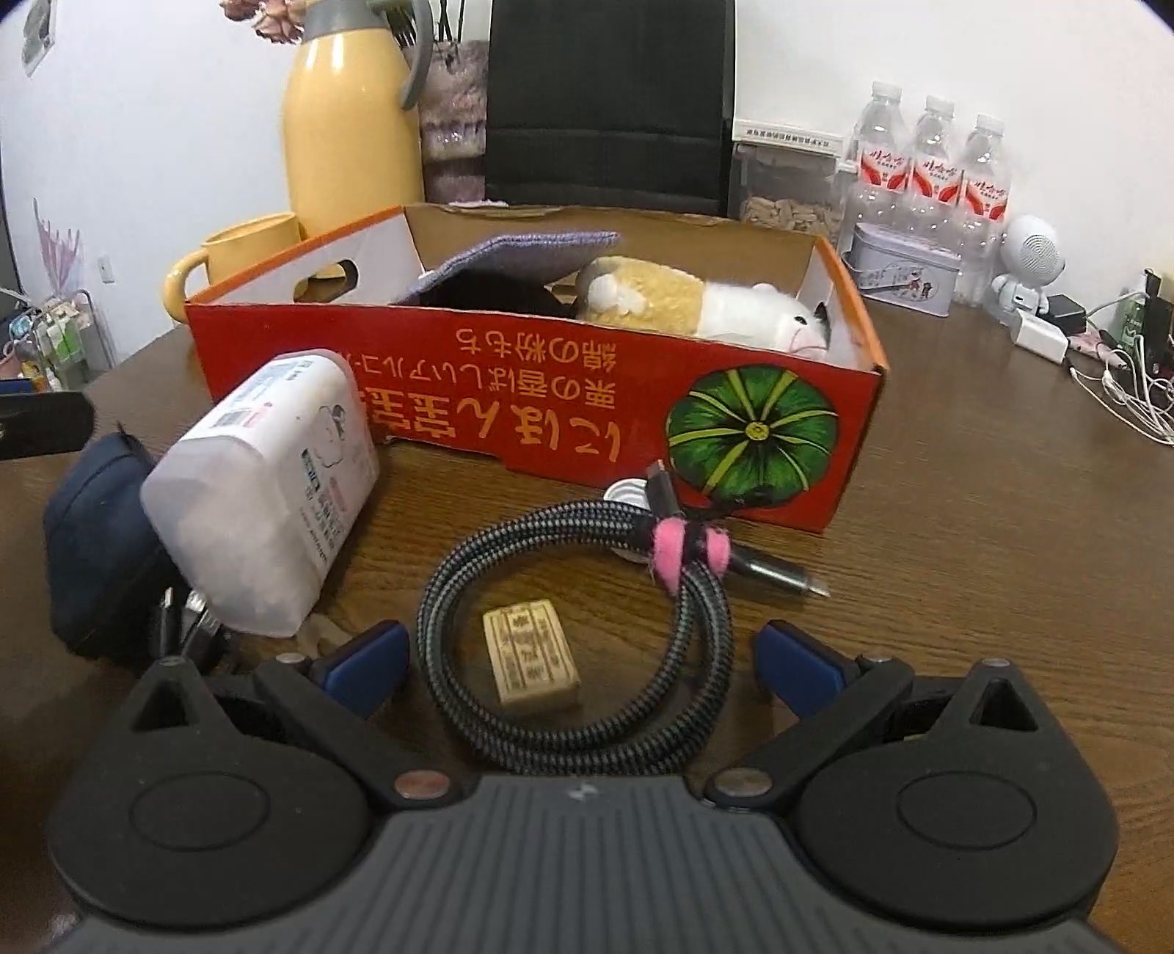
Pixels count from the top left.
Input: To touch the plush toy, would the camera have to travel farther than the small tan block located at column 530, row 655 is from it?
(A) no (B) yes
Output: (B)
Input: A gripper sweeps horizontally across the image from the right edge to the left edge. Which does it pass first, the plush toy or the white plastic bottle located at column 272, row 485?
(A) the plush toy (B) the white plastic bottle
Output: (A)
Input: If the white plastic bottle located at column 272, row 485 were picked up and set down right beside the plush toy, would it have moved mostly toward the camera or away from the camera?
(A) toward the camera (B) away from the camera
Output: (B)
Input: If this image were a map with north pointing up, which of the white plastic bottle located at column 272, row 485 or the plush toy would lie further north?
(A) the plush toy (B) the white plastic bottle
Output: (A)
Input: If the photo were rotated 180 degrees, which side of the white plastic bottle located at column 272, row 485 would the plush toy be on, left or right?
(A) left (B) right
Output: (A)
